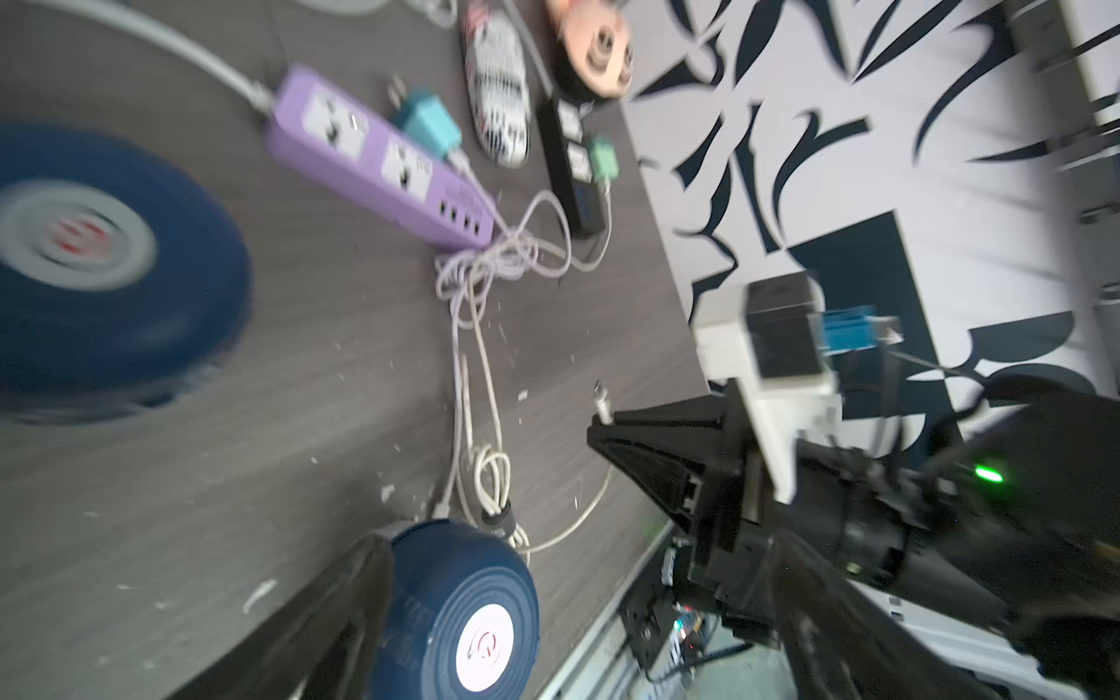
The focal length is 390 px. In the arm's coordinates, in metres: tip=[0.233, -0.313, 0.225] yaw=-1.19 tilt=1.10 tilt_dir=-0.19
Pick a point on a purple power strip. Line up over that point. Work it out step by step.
Purple power strip: at (328, 137)
Where the gripper would land: (310, 526)
Gap right in the picture ≈ -0.046 m (measured in the arm's xy plane; from this camera angle, the point appears right of the landing spot)
Gap up in the picture ≈ 0.218 m
Picture right, in the arm's axes = (cos(yaw), sin(yaw)) = (cos(-1.19), sin(-1.19)) = (0.372, -0.928)
Picture up, in the arm's axes = (-sin(yaw), cos(yaw)) = (0.928, 0.372)
Move = gap right × picture right + gap up × picture up = -0.046 × (0.372, -0.928) + 0.218 × (0.928, 0.372) = (0.185, 0.124) m
Goal = tip + move = (0.233, -0.313) + (0.185, 0.124) = (0.418, -0.189) m
Distance to move = √(0.185² + 0.124²) = 0.223 m
Lined up before the move (within 0.02 m)? 0.223 ≥ 0.02, so no
